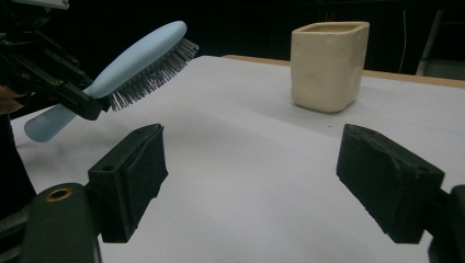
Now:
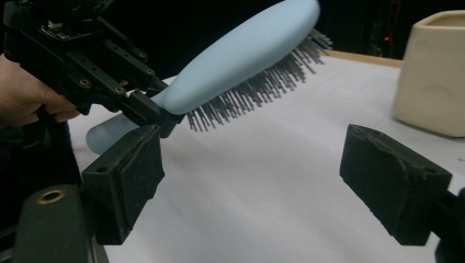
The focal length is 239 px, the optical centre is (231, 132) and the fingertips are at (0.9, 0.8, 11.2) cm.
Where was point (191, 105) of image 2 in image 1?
[107, 90]
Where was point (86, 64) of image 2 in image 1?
[26, 63]
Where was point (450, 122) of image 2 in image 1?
[324, 101]
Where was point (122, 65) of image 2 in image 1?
[57, 66]
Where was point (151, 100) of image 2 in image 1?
[82, 91]
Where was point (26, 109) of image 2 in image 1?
out of view
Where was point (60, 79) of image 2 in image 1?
[5, 72]
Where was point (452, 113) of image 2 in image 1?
[324, 94]
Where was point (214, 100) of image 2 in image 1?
[125, 86]
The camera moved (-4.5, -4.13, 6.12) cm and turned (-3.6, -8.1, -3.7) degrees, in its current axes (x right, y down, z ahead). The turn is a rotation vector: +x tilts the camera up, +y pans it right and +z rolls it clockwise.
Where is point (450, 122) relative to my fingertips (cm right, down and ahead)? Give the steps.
Same point in image 1: (324, 101)
Lens distortion: small
Without the rotation = (324, 101) rotated by (3.6, 8.1, 3.7) degrees = (369, 91)
Parallax in x = 369 − 450 = -81 px
Pixels from centre = 369 − 231 = 138 px
Depth = (focal length × move right − pixels from centre × move ahead) / parallax = (239 × (-4.5) − 138 × 6.12) / (-81) = (-1075.5 − 844.56) / (-81) = -1920.06 / (-81) = 23.7 cm
Right of the camera ≈ 21.9 cm
Down from the camera ≈ -1.0 cm
From the fingertips = (right, down, depth) − fingertips = (21.9, -1.0, 23.7) − (0.9, 0.8, 11.2) = (21.0, -1.8, 12.5) cm
Is that point where the fingertips would close? no
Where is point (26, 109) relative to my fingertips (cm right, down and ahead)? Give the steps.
Same point in image 1: out of view, so can't triangulate
Depth by eye ≈ 19.4 cm
Right of the camera ≈ -16.8 cm
Down from the camera ≈ -1.9 cm
From the fingertips = (right, down, depth) − fingertips = (-16.8, -1.9, 19.4) − (0.9, 0.8, 11.2) = (-17.7, -2.7, 8.2) cm
Is that point where the fingertips would close? no
